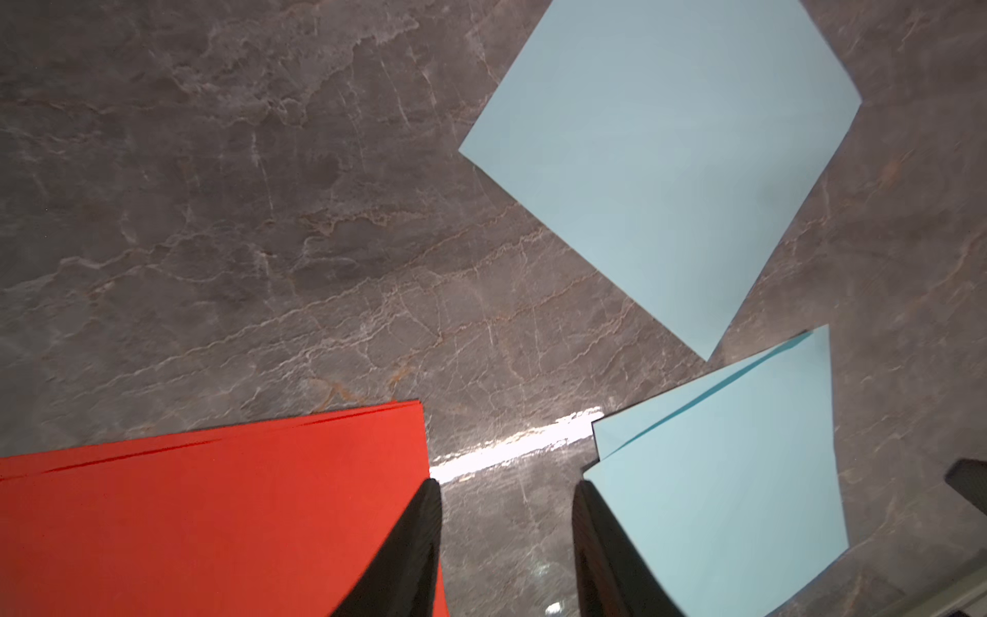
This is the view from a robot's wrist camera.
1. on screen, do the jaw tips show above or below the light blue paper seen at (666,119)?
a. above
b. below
b.
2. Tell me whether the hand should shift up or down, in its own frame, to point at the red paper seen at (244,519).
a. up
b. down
b.
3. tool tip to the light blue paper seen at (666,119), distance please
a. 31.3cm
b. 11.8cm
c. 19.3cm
c.
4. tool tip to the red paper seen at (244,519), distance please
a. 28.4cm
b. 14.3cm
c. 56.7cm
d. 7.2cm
b.
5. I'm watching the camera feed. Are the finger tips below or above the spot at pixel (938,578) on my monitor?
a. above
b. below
a.
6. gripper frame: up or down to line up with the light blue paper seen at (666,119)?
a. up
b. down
a.
